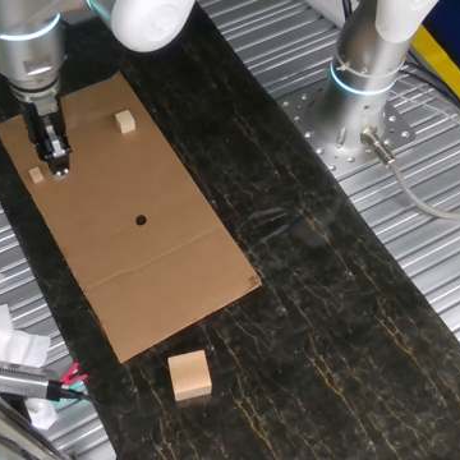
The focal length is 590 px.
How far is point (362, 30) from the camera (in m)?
0.971
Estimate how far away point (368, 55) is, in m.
0.999
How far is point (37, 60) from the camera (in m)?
0.743
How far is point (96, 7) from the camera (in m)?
0.670
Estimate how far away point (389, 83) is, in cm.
106.8
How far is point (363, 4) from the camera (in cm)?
94.1
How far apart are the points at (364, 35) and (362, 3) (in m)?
0.052
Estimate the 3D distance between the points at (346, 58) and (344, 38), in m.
0.033
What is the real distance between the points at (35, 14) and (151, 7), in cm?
15.0
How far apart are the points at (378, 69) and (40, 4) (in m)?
0.595
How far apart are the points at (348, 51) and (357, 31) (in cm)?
4.7
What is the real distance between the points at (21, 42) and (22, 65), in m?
0.037
